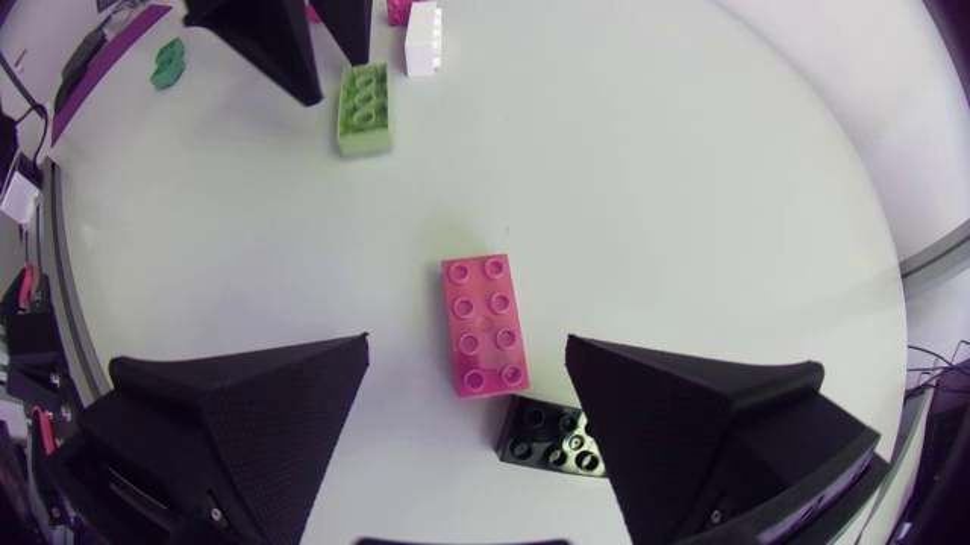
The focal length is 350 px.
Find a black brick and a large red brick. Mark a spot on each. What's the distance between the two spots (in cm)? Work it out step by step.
Black brick: pixel (552, 436), depth ≈ 13.1 cm
Large red brick: pixel (485, 323), depth ≈ 14.9 cm
Offset across the image ≈ 5.6 cm
Depth offset = 14.9 - 13.1 = 1.8 cm
Straight-line distance = √(offset across the image² + depth offset²) = √(5.6² + 1.8²) = 5.9 cm
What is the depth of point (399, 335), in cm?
16.3
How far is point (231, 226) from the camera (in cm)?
17.7
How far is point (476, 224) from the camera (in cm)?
18.4
